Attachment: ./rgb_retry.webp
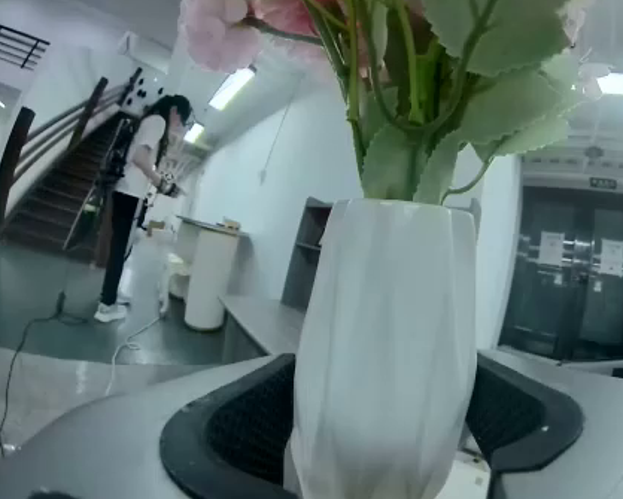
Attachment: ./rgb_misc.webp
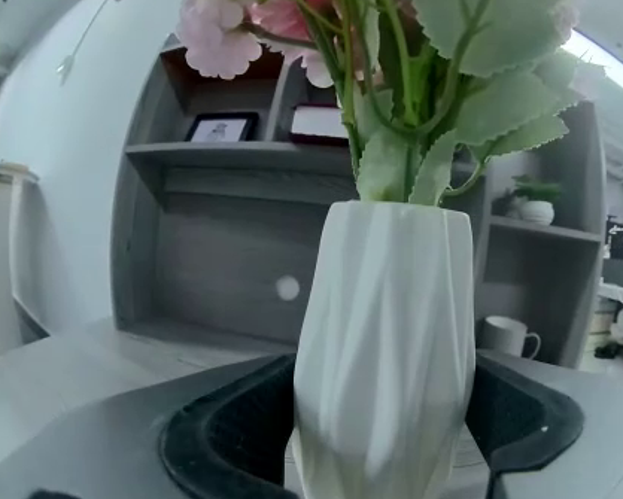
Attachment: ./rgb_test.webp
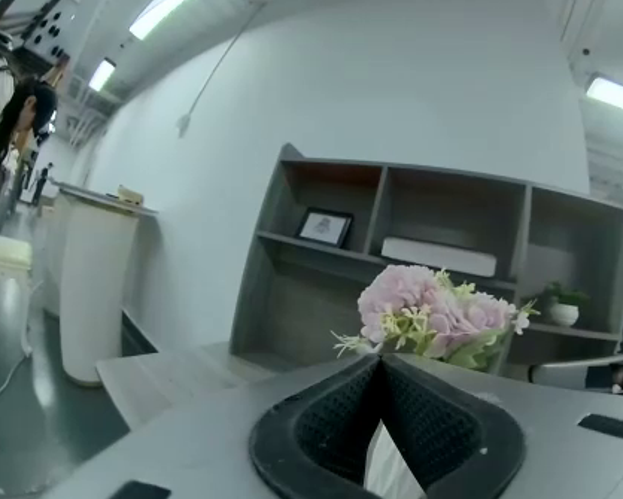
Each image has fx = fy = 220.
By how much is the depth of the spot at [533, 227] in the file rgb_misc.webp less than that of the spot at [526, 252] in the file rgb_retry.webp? 1.28 meters
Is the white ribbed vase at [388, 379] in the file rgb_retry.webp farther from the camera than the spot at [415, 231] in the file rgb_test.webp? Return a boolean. False
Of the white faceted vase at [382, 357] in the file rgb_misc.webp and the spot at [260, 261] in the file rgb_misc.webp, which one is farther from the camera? The spot at [260, 261] in the file rgb_misc.webp
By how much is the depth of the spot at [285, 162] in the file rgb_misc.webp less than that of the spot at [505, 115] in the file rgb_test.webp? 0.11 meters
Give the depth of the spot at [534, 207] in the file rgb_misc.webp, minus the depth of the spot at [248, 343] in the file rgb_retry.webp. -0.75 meters
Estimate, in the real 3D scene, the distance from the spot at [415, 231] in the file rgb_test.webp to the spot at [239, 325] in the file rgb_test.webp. 0.52 meters
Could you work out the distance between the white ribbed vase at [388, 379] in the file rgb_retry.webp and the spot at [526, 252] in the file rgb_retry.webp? 2.44 meters
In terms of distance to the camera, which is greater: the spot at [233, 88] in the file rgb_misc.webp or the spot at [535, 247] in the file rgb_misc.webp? The spot at [233, 88] in the file rgb_misc.webp
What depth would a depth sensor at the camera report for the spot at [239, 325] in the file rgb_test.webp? 0.60 meters
